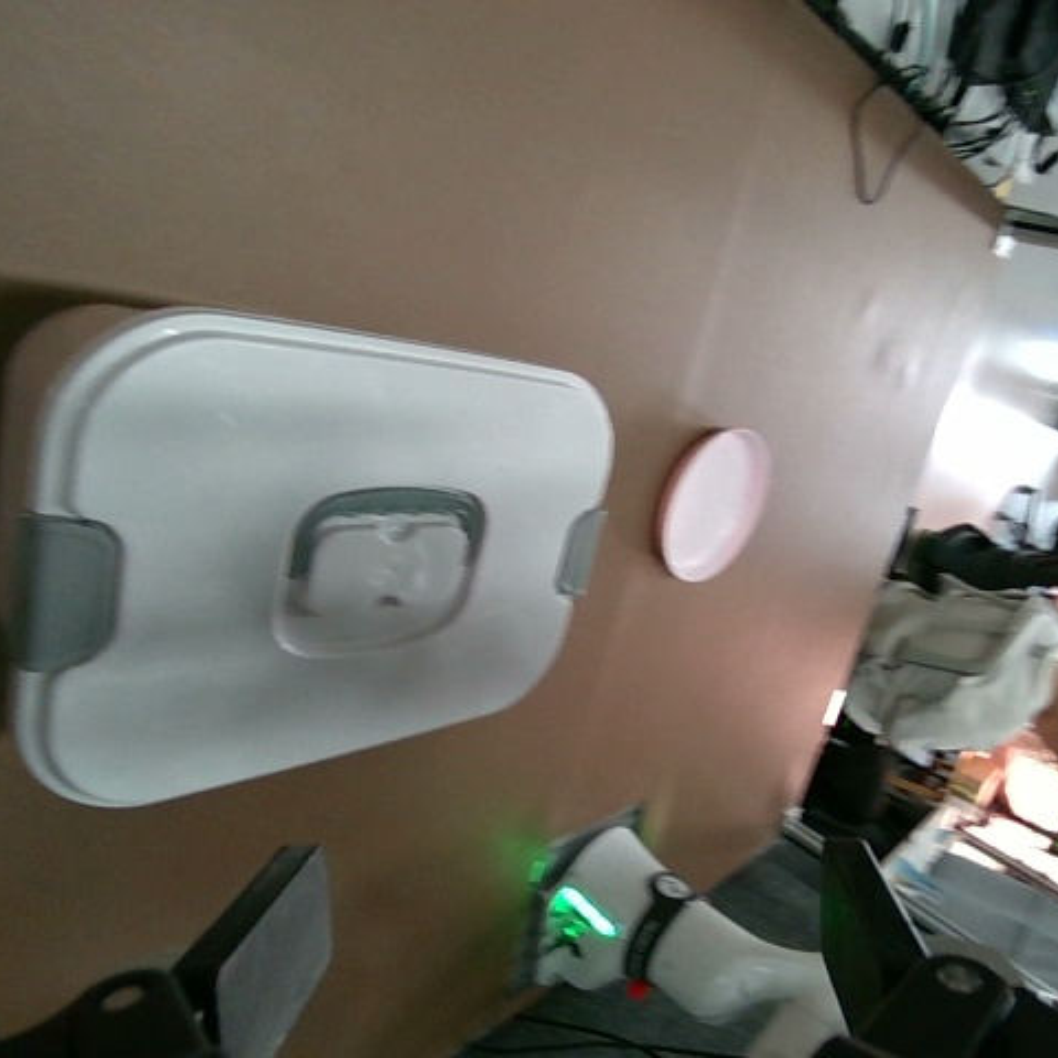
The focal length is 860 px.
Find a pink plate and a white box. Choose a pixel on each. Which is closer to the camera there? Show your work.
Pink plate: pixel (710, 505), depth: about 98.0 cm
White box: pixel (305, 552), depth: about 41.7 cm
Depths: 41.7 < 98.0
Answer: white box
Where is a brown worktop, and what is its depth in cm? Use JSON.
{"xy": [470, 177], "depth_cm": 59.2}
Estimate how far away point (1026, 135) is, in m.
1.26
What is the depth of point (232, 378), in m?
0.36
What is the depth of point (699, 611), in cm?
108.1
